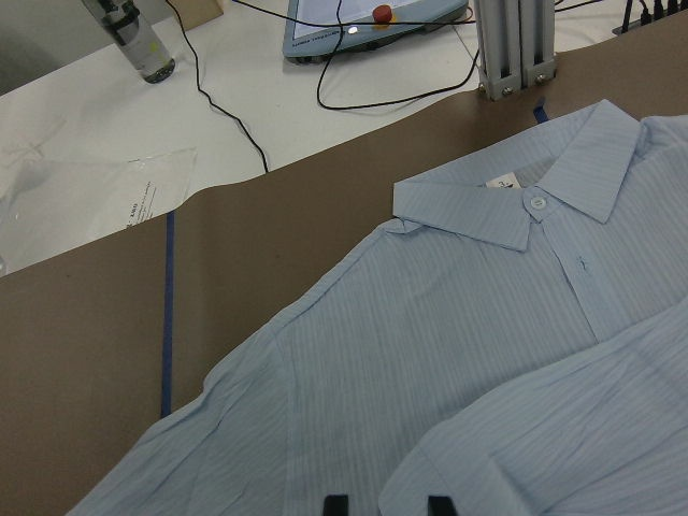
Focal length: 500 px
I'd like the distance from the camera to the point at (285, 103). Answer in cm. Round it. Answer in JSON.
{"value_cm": 78}
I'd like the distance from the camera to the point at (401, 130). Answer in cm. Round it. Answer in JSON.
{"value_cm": 52}
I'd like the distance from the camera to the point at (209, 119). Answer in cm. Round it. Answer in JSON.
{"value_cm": 82}
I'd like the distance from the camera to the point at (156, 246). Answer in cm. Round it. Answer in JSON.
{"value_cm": 54}
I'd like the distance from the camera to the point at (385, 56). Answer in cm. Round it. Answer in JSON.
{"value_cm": 76}
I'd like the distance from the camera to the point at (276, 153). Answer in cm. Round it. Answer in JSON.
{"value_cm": 73}
